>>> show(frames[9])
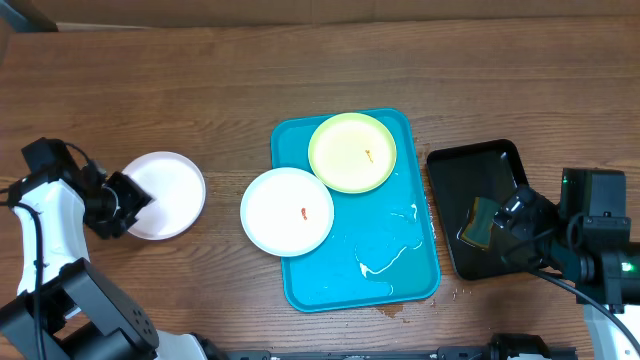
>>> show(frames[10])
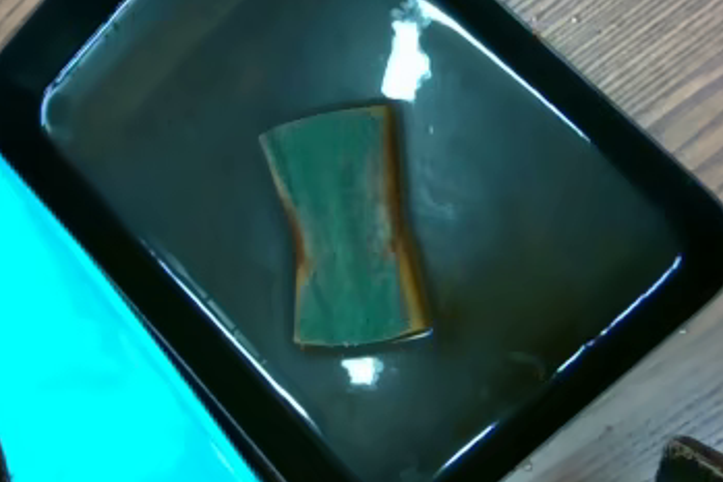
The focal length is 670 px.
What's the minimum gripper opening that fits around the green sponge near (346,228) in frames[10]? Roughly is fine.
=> 5 centimeters wide.
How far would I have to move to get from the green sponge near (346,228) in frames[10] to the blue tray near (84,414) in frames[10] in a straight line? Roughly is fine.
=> Around 16 centimeters, point to point.
